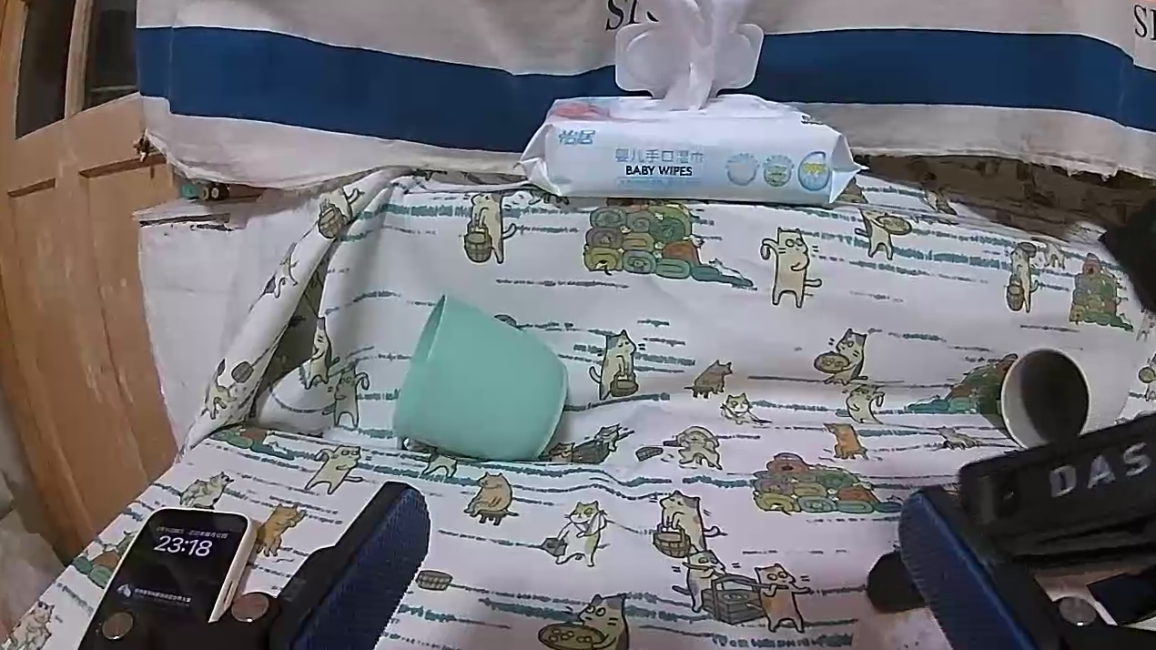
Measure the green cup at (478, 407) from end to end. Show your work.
Actual size ~ 8.4 cm
Endpoints: (463, 454), (507, 324)
Size in pixels = sqrt((507 - 463)**2 + (454 - 324)**2) = 137 px
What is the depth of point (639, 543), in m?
0.262
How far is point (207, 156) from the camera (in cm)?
28.3
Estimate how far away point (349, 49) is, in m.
0.298
